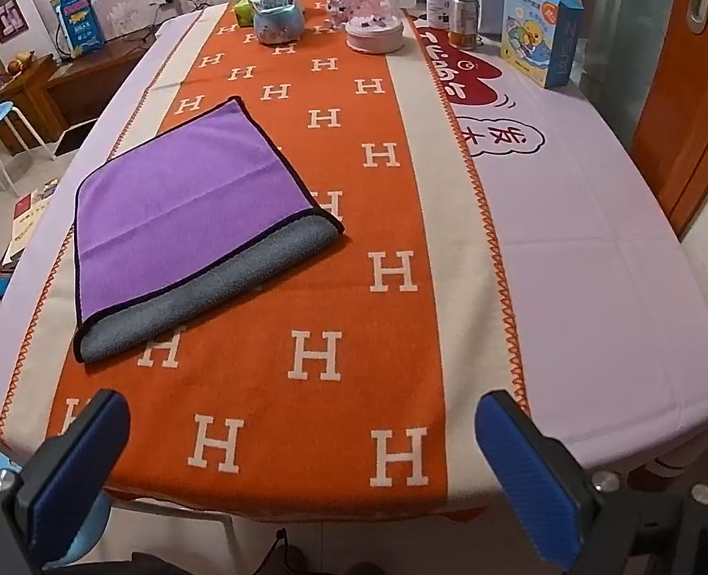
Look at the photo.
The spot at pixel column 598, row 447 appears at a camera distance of 28.7 centimetres.
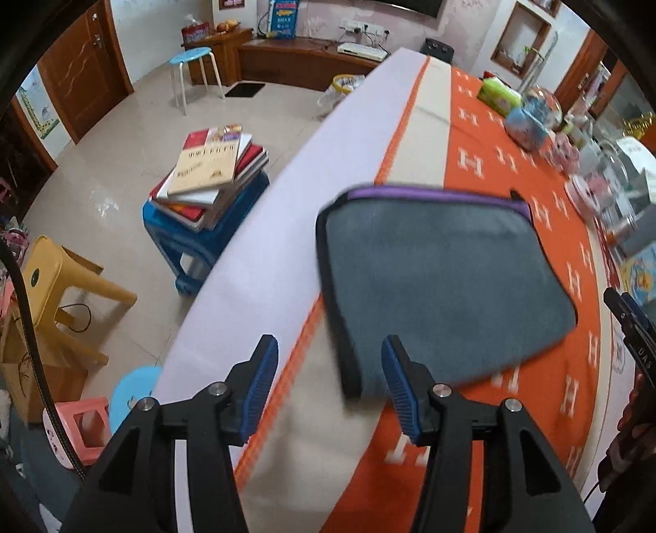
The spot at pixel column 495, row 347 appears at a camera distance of 17.8 centimetres.
